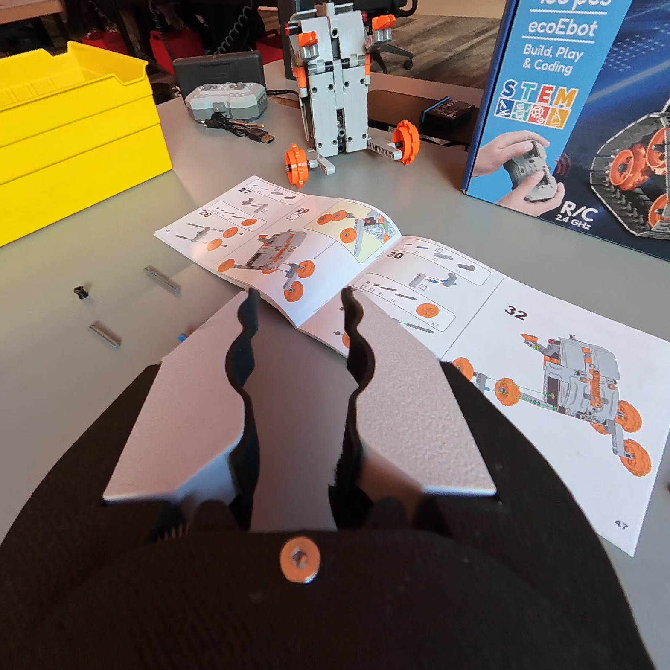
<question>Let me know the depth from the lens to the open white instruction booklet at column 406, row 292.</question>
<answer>237 mm</answer>
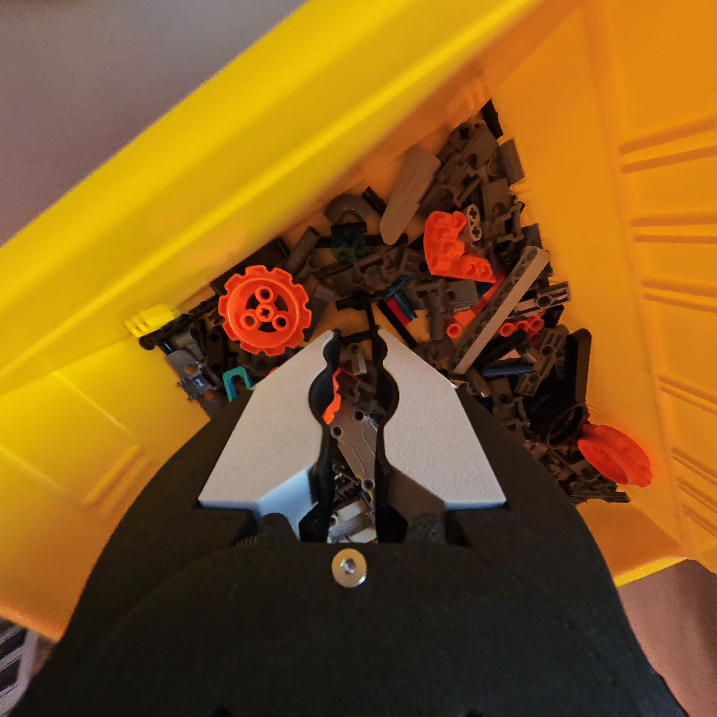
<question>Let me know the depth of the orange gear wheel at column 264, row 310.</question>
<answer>138 mm</answer>
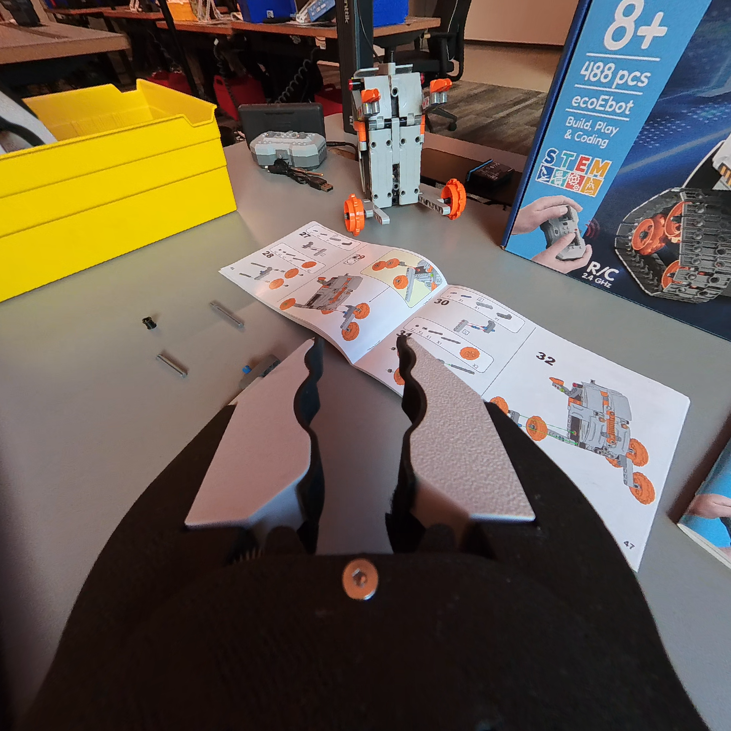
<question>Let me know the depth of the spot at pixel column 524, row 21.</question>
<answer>4756 mm</answer>
